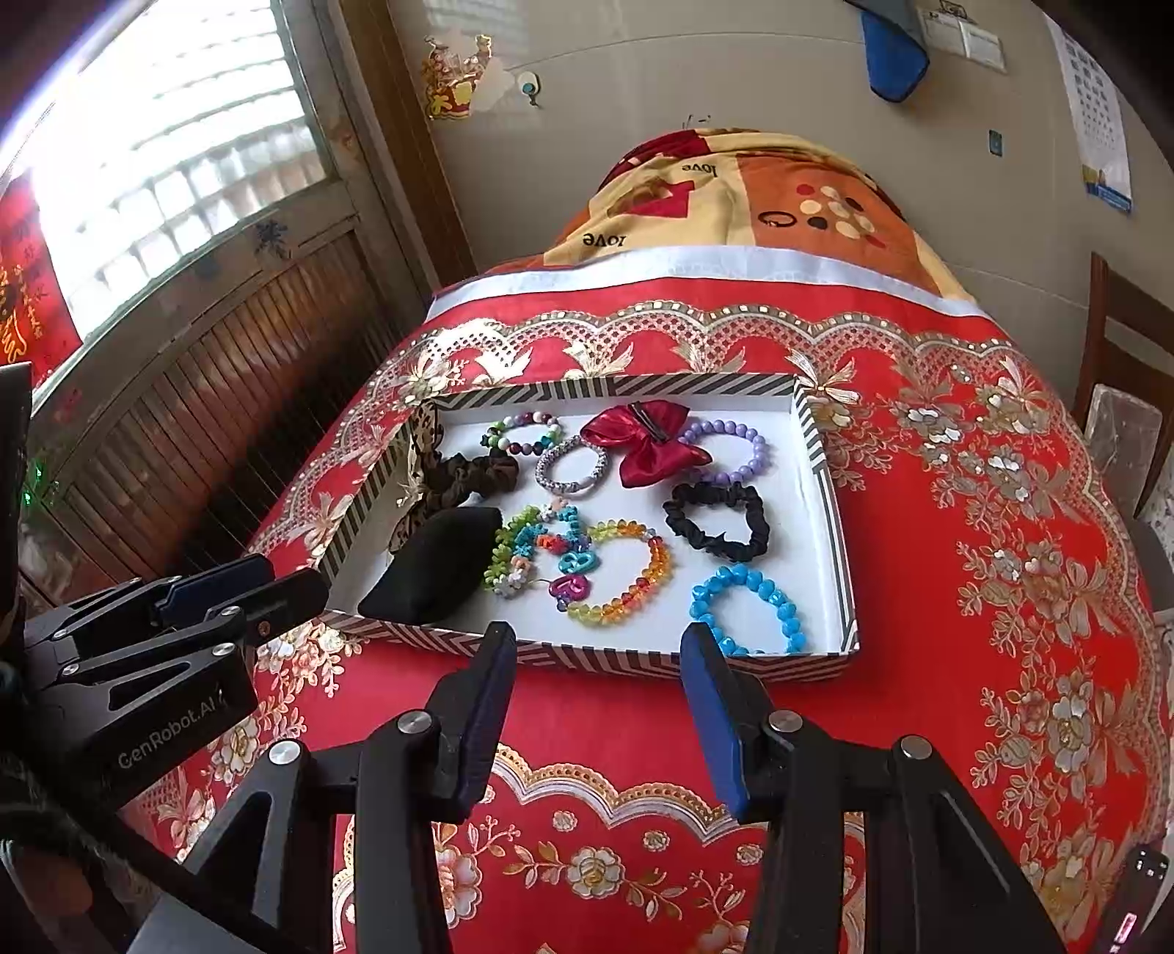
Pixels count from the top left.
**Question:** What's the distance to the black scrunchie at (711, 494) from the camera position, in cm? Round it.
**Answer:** 28 centimeters

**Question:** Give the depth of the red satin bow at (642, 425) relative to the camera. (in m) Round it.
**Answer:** 0.32 meters

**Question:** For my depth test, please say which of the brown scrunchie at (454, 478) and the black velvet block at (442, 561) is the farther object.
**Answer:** the brown scrunchie

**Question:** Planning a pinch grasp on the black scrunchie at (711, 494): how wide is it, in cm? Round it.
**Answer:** 6 centimeters

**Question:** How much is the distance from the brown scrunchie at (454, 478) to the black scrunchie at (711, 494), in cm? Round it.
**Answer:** 19 centimeters

